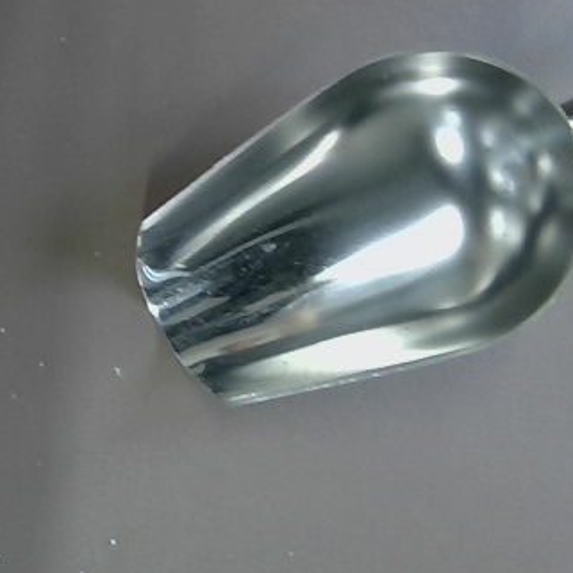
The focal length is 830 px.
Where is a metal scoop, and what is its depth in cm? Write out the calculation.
Pixel: (406, 216)
Endpoints: (427, 54), (503, 333)
Size in the image = sqrt((503 - 427)^2 + (333 - 54)^2) = 289 px
Physical size ≈ 9.3 cm
Distance = focal length * physical size / size in the image = 830 * 9.3 / 289 = 26.7 cm
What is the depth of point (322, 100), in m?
0.26
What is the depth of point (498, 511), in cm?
29.8
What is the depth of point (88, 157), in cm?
29.2
